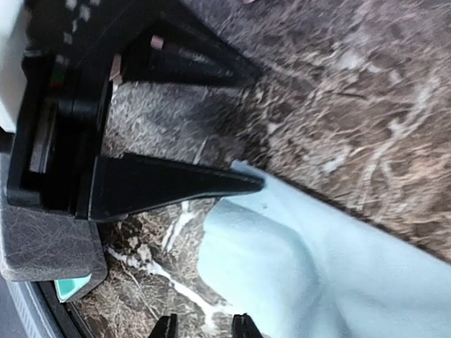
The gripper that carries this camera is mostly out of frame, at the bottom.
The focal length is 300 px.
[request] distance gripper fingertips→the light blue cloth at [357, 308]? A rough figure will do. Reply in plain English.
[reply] 6 cm.
